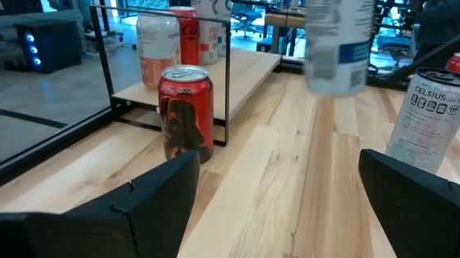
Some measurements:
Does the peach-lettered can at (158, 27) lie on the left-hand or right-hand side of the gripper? left
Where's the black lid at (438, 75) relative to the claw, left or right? right
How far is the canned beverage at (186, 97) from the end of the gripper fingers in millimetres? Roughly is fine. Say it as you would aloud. one hundred ninety-six millimetres
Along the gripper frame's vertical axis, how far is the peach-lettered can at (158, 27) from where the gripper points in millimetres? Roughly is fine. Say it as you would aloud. forty-six millimetres up
